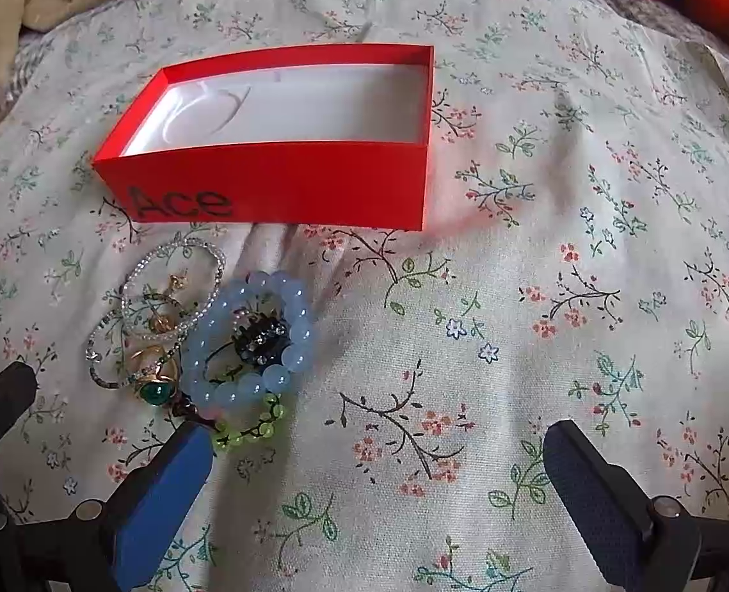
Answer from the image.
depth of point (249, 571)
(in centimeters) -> Along the camera's viewing axis, point (249, 571) is 11.7 cm out.
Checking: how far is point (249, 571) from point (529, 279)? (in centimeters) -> Point (529, 279) lies at a distance from point (249, 571) of about 17.7 cm.
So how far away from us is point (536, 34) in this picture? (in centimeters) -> Seen from the camera, point (536, 34) lies at a depth of 32.2 cm.
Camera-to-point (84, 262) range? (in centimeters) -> The camera is separated from point (84, 262) by 20.2 cm.
